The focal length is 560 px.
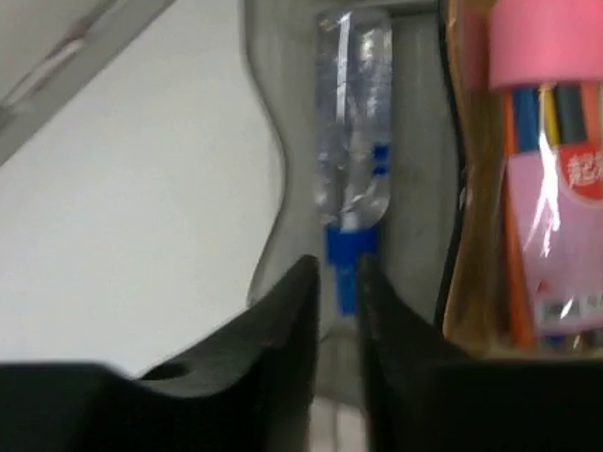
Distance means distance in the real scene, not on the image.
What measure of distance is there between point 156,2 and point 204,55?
0.049 metres

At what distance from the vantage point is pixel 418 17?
0.731ft

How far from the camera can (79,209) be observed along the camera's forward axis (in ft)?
1.197

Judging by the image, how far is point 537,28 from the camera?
169 millimetres

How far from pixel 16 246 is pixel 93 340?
0.092 m

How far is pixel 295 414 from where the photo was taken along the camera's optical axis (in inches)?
3.93

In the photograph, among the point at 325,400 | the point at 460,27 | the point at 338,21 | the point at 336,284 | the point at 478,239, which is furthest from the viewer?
the point at 325,400

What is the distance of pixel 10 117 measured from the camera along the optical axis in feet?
1.299

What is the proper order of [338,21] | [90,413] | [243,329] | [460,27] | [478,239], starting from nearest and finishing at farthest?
1. [90,413]
2. [243,329]
3. [460,27]
4. [478,239]
5. [338,21]

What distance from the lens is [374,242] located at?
0.234m

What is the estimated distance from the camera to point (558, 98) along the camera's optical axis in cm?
17.1

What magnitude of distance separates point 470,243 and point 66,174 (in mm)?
277

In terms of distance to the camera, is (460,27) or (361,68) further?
(361,68)

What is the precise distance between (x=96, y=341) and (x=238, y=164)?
0.529 feet

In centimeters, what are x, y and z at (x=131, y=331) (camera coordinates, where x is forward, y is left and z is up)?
(35.3, 10.3, -6.4)

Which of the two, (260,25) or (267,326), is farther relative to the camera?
(260,25)

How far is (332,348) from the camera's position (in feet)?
0.873

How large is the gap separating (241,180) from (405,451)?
26.0cm

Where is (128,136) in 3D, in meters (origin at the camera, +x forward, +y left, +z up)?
(0.336, 0.101, 0.053)

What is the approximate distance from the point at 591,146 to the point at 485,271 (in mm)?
55

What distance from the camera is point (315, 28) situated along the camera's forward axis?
213 mm

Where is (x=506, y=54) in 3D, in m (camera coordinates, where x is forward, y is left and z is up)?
(0.177, -0.068, 0.057)
